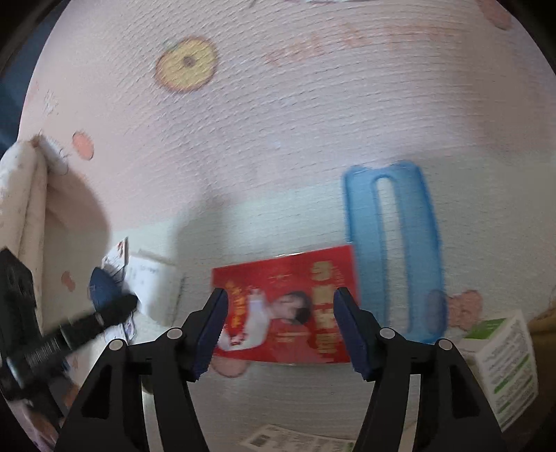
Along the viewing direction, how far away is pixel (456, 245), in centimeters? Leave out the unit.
12.2
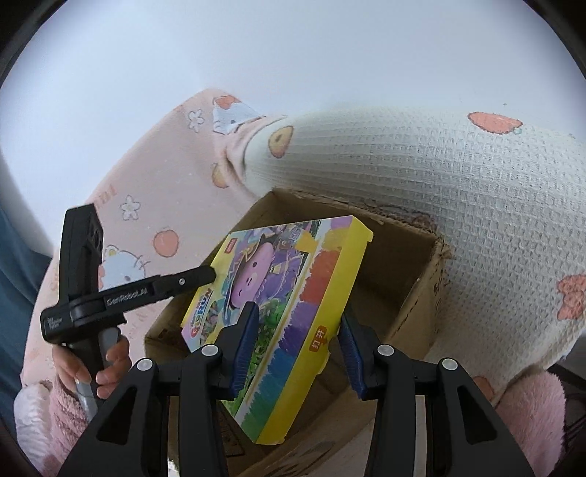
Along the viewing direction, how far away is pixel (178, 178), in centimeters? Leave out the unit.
42.0
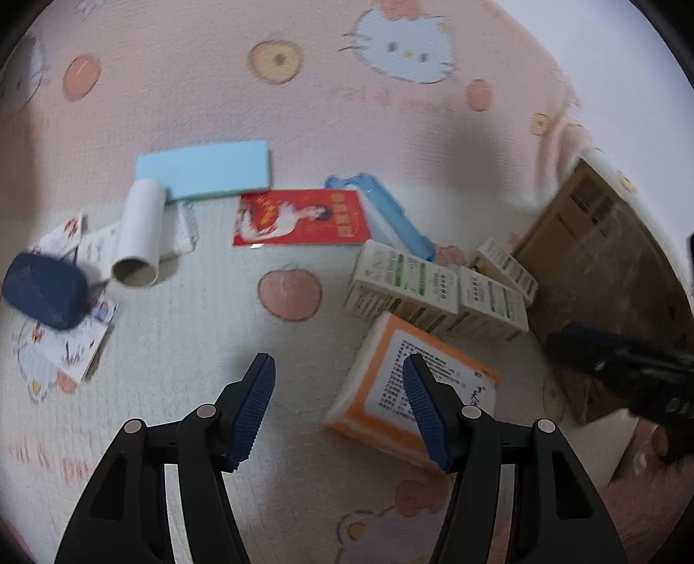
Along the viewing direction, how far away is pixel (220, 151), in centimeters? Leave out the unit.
24.2
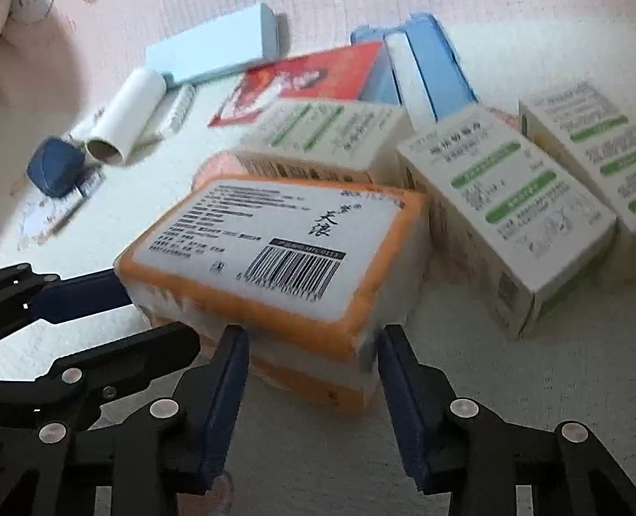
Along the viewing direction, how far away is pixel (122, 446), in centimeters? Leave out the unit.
6.4
